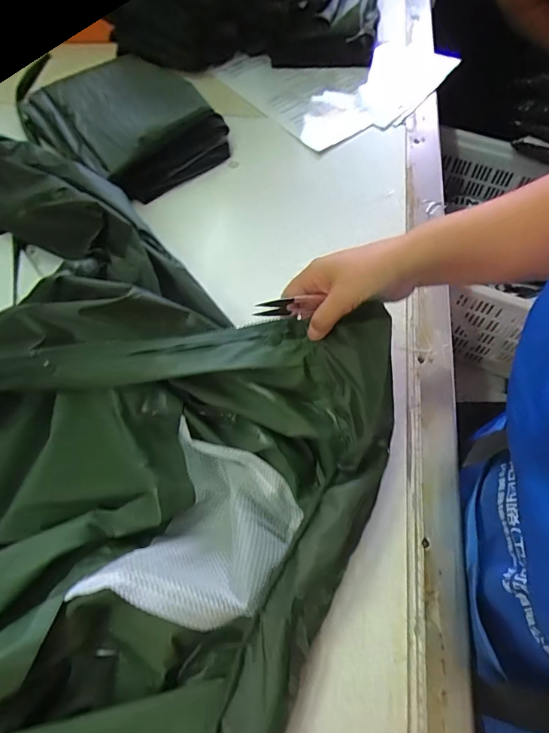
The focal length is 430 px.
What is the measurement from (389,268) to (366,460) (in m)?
0.156

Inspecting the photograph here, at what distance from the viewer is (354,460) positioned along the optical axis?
0.359 meters

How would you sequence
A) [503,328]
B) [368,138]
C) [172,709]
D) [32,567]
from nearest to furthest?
[172,709]
[32,567]
[368,138]
[503,328]

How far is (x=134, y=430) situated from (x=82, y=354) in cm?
8.0

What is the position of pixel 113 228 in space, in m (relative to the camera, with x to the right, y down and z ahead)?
(-0.168, -0.144, 0.451)

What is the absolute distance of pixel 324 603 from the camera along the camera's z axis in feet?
1.067

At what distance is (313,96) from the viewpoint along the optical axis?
2.451 ft

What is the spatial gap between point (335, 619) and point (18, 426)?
340 millimetres

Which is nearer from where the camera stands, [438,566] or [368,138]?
[438,566]

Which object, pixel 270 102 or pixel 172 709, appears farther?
pixel 270 102

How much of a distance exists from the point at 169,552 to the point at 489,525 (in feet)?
0.831

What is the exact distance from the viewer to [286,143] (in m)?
0.635

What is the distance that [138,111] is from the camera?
57.0 centimetres

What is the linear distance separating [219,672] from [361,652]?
0.371 ft

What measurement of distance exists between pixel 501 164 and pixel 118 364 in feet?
5.370

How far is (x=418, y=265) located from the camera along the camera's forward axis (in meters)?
0.350

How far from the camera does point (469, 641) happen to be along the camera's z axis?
0.350m

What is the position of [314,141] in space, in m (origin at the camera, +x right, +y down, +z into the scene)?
(0.075, -0.421, 0.807)

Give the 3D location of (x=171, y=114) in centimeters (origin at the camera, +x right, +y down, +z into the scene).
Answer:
(-13.3, -32.6, 55.9)

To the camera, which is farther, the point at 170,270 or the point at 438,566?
the point at 170,270

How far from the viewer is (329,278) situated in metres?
0.371

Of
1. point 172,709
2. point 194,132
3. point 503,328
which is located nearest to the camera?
point 172,709

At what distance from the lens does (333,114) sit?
30.83 inches
